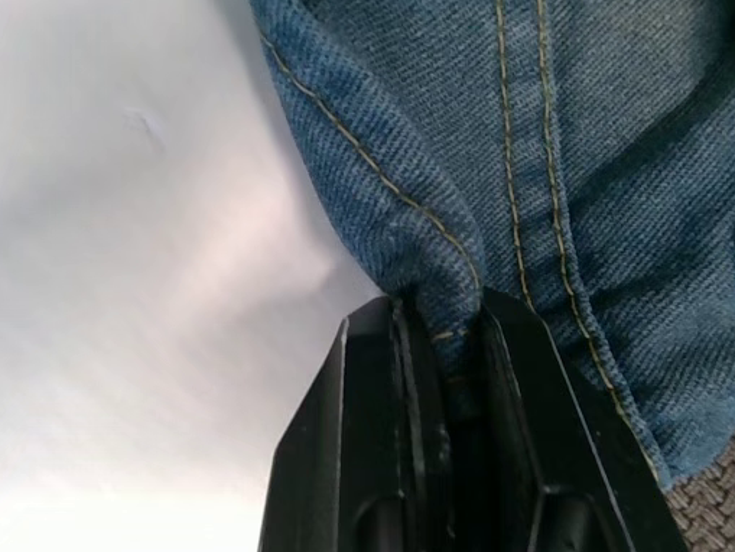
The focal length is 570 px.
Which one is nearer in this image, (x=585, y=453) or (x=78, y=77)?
(x=585, y=453)

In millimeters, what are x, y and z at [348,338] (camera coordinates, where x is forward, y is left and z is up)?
(74, 2, -8)

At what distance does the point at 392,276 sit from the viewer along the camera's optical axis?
0.273 feet

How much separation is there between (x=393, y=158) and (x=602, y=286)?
43mm

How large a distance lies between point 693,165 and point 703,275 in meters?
0.02

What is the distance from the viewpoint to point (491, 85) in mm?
93

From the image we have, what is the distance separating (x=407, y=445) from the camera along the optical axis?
0.06 m

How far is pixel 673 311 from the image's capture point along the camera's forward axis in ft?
0.31

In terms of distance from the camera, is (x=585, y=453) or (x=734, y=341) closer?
(x=585, y=453)

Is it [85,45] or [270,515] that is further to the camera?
[85,45]

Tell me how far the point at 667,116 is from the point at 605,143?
0.01 m

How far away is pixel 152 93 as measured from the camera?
10.0 cm

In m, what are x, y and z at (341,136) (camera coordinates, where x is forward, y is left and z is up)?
(0.082, 0.004, 0.020)

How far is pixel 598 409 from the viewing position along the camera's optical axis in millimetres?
65

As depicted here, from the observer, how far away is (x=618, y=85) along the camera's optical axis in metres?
0.10

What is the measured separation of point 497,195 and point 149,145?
0.06 meters

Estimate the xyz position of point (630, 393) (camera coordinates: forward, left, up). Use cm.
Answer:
(9.2, -4.3, -1.9)

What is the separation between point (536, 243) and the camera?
0.09 m

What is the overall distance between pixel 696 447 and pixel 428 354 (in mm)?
57

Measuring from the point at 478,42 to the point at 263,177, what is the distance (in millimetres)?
44

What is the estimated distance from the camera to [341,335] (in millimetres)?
75
